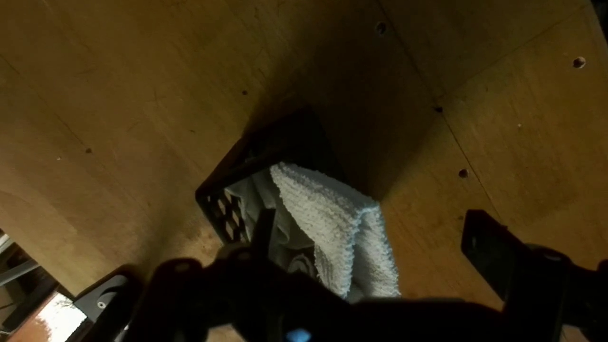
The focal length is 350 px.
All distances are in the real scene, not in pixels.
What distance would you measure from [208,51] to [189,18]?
3.1 centimetres

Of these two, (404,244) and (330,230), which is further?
(404,244)

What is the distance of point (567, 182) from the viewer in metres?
0.34

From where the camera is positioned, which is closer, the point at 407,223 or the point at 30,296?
the point at 407,223

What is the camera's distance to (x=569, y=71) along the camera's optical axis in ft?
0.99

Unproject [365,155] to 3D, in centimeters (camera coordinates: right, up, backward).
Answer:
(5.8, 1.7, -33.7)

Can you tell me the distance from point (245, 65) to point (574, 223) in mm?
358

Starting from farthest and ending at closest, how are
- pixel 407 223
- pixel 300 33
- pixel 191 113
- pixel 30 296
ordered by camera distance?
pixel 30 296 → pixel 407 223 → pixel 191 113 → pixel 300 33

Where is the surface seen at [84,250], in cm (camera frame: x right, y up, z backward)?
(-24.6, -8.6, -38.8)

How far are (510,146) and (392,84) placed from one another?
12.7cm

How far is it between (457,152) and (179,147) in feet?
0.88

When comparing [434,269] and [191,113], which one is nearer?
[191,113]

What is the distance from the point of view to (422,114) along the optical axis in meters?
0.32

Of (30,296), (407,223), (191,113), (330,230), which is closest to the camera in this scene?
(330,230)

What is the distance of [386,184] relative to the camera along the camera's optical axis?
346 mm

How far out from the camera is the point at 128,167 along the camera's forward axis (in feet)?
1.16

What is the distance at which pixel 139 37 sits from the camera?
30.9 cm

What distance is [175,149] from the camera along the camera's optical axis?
0.34 metres

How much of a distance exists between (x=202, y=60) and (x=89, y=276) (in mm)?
283

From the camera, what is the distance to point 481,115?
0.32 meters

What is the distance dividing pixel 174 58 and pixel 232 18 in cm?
6.5

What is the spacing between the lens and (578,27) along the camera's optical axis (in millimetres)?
291

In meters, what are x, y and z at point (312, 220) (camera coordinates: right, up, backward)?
(0.004, -0.026, -0.191)
